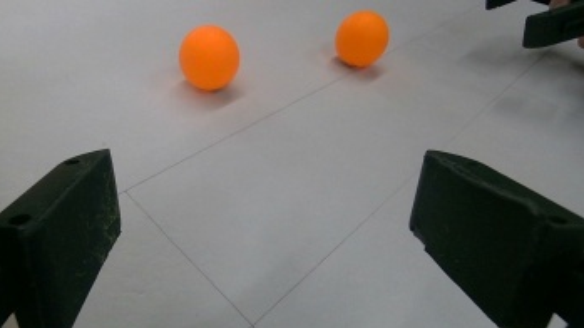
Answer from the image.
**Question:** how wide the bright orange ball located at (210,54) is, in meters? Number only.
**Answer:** 0.037

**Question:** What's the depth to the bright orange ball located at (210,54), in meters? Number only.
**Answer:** 0.223

